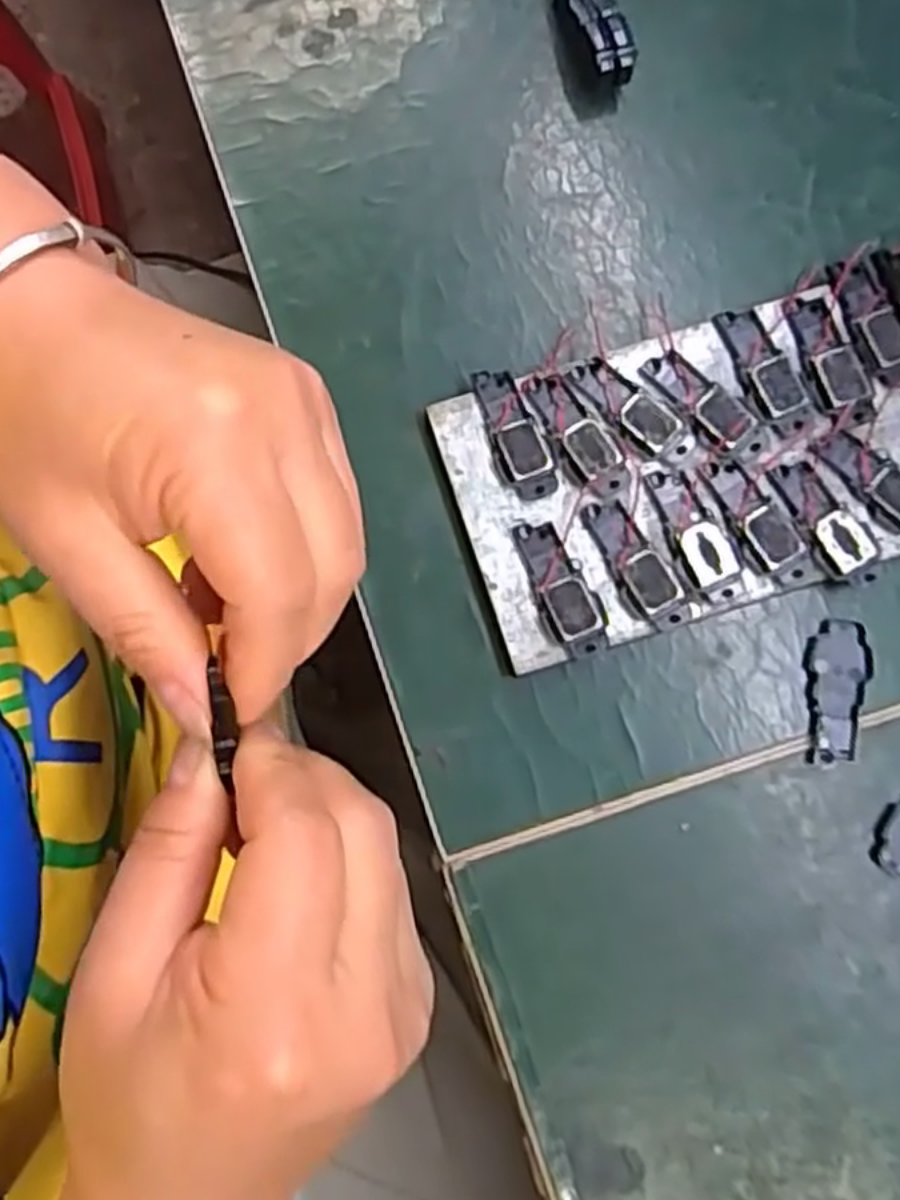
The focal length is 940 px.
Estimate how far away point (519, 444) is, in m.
0.264
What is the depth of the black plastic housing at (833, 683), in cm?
25.7
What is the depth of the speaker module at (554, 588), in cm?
25.8
